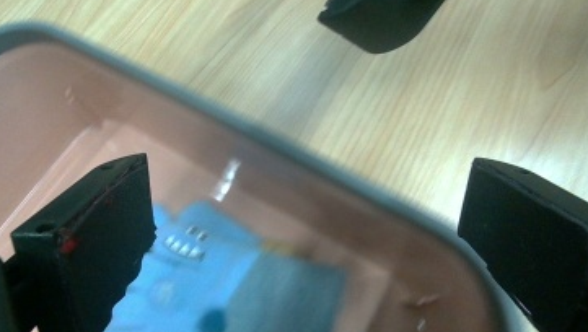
1. Tell me whether the surface at column 209, row 137 is closer to the camera than the surface at column 561, row 174. Format: JSON
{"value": true}
2. Using depth, how far is the surface at column 561, row 174 from the glove at column 214, row 308? Report lengths in cm. Format: JSON
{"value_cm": 21}
3. How far from the camera would you say the glove at column 214, row 308 is? Report lengths in cm. Format: JSON
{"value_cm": 18}
4. Please compute the straight-line distance between the surface at column 469, row 36 and the surface at column 557, row 12. Report lengths in cm. Format: JSON
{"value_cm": 7}
5. What distance separates the surface at column 469, row 36 from the camera? Report lengths in cm. Format: JSON
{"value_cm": 26}
